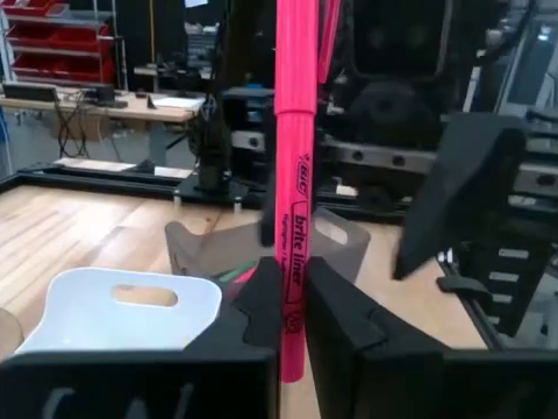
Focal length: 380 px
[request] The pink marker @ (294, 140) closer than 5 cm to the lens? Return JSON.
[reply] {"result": false}
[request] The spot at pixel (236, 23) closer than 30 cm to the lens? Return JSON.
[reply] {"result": false}
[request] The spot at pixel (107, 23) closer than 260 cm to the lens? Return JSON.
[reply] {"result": false}
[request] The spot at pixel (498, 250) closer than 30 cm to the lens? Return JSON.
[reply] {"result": false}
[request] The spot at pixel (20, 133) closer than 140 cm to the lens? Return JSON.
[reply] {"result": false}
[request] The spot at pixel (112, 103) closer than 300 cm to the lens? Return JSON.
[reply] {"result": true}
